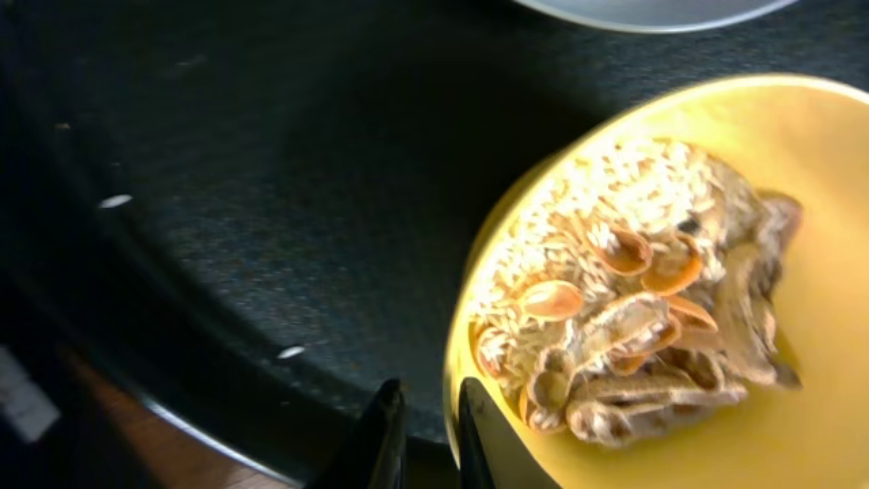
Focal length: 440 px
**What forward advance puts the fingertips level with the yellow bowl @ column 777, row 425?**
About 1.6 cm.

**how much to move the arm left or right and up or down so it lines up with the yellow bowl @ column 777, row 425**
Right by 9.6 cm, then down by 2.6 cm.

